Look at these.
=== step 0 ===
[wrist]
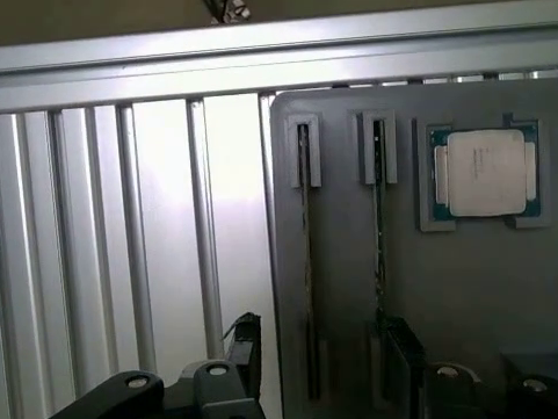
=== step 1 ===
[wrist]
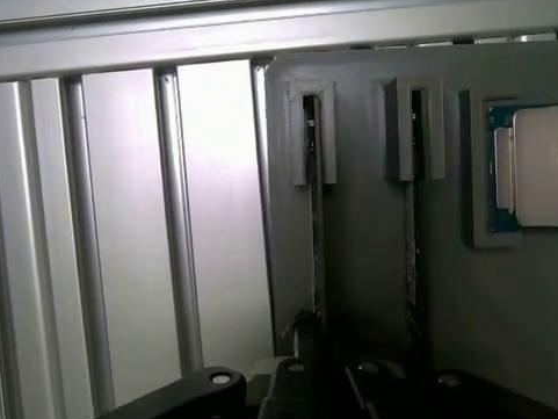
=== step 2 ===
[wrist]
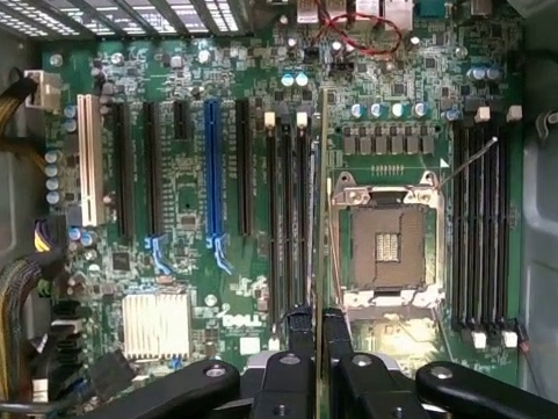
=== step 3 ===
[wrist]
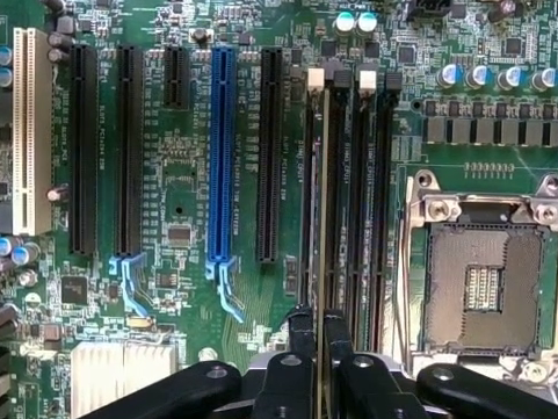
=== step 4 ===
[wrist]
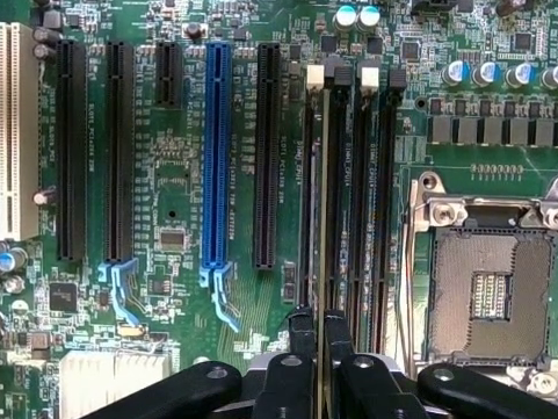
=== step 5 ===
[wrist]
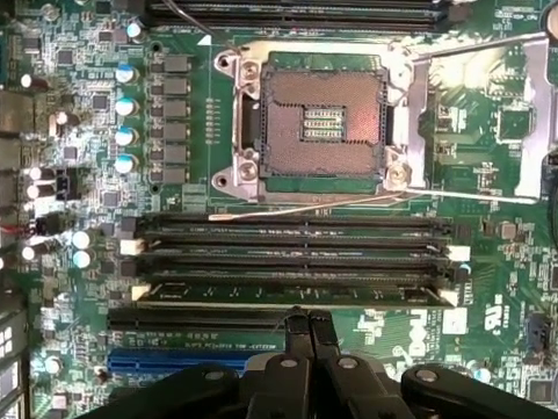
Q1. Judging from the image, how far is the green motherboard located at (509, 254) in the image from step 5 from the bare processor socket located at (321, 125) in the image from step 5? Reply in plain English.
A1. It comes to 11.0 centimeters.

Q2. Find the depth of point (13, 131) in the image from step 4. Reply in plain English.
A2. Roughly 17.5 centimeters.

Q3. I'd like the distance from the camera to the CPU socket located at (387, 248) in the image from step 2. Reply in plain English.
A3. Depth: 30.9 centimeters.

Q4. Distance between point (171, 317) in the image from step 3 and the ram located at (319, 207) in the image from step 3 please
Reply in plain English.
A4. They're about 8.3 centimeters apart.

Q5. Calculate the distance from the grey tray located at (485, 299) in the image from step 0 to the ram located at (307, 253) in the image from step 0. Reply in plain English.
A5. It's about 9.7 centimeters.

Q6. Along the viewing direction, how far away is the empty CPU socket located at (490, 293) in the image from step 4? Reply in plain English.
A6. Depth: 19.2 centimeters.

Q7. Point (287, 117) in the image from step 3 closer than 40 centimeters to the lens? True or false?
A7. True.

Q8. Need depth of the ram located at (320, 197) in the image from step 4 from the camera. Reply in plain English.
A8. About 18.7 centimeters.

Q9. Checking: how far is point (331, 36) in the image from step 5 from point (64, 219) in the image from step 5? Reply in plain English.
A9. That's roughly 15.4 centimeters.

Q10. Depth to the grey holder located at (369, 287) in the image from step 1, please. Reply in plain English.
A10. Close to 17.7 centimeters.

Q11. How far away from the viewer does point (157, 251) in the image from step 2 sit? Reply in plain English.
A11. 29.9 centimeters, roughly.

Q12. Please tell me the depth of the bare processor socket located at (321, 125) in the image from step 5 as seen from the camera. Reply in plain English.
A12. Its depth is about 21.3 centimeters.

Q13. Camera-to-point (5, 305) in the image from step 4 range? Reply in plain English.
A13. Depth: 19.8 centimeters.

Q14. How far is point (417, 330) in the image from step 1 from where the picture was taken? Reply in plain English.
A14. Its depth is about 17.5 centimeters.

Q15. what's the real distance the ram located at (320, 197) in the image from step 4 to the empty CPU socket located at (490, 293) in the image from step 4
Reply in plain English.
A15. That's roughly 8.2 centimeters.

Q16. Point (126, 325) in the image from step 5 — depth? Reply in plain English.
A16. I'd estimate 21.5 centimeters.

